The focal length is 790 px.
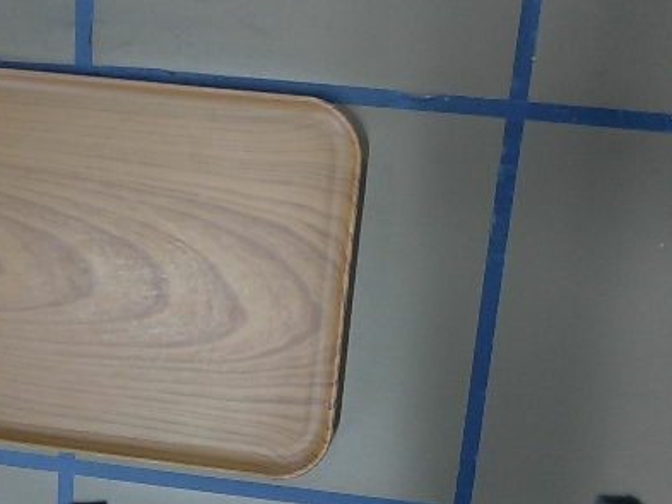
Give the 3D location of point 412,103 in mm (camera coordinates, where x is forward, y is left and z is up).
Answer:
(443, -43, 83)

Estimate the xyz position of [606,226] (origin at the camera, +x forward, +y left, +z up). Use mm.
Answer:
(453, -150, 14)

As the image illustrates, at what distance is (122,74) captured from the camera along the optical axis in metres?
0.445

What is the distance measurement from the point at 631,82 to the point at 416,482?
0.855 feet

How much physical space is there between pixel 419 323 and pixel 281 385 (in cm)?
9.0

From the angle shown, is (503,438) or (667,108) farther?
(503,438)

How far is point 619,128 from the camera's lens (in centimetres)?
44.2

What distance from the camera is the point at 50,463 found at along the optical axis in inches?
19.31

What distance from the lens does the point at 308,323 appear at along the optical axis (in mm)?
467

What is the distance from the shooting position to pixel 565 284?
459mm

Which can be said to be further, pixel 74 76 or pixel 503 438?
pixel 503 438

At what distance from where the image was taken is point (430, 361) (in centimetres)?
47.1

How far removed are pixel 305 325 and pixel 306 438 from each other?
7.0 cm

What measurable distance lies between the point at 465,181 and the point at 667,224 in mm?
113

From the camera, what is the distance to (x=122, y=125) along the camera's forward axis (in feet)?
1.471

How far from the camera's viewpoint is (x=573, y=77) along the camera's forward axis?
0.438 metres

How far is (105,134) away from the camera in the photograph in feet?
1.475

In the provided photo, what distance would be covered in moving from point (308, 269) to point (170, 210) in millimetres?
88

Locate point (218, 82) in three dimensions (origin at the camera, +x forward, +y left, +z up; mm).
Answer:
(444, 67, 96)

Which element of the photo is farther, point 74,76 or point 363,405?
point 363,405

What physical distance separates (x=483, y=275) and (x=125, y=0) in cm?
25.6
